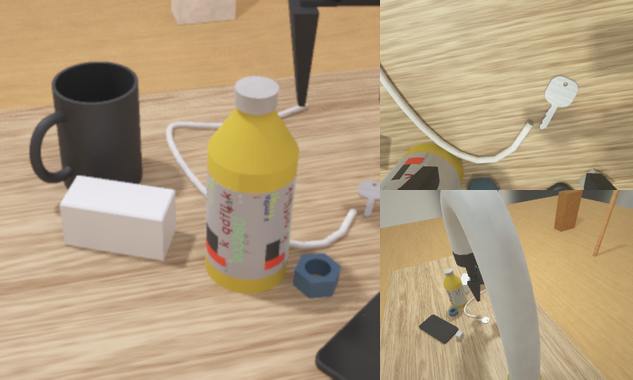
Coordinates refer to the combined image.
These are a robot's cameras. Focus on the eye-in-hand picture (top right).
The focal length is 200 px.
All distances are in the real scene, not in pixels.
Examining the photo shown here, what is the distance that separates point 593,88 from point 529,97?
0.056m

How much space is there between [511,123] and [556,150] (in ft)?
0.175

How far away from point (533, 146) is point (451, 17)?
138 mm

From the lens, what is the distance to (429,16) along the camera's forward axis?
0.519ft

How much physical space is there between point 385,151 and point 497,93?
13.5 cm

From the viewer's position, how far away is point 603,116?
18.1cm

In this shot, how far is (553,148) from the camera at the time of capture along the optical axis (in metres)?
0.194

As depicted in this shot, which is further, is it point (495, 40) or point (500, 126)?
point (500, 126)

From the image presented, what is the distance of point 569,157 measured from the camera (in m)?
0.197

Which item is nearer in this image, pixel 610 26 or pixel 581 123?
pixel 610 26

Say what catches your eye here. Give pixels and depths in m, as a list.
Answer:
- key [558, 96]: 0.173 m

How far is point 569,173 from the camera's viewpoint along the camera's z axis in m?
0.204

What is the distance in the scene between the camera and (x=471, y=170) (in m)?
0.208

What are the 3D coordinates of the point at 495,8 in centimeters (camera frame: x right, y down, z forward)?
(-0.9, -6.7, 15.4)

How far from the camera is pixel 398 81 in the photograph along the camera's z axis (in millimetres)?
178

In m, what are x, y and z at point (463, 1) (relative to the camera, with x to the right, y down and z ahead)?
(-0.034, -0.073, 0.153)

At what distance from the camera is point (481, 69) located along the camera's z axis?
171mm
